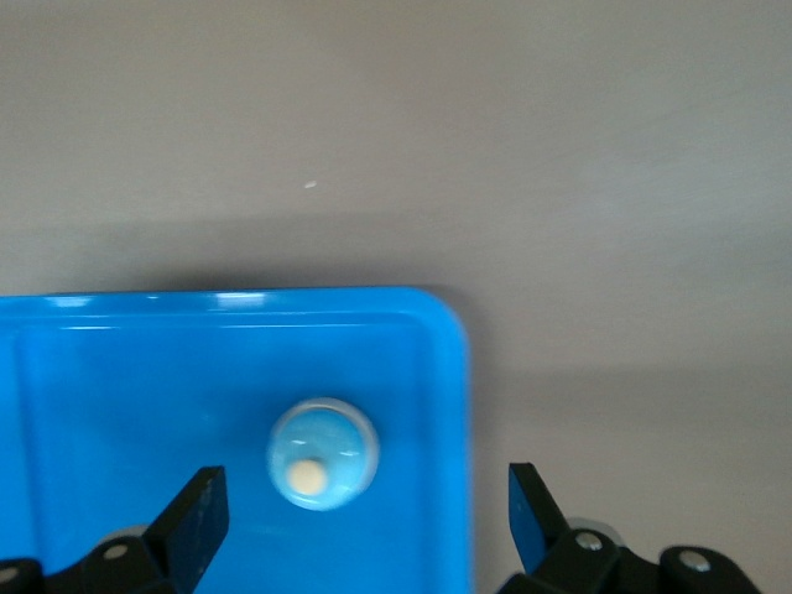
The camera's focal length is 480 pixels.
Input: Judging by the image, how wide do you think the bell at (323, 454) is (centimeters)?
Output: Around 6.6 centimeters across.
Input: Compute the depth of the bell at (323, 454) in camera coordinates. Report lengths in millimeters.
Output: The bell at (323, 454) sits about 267 millimeters away.
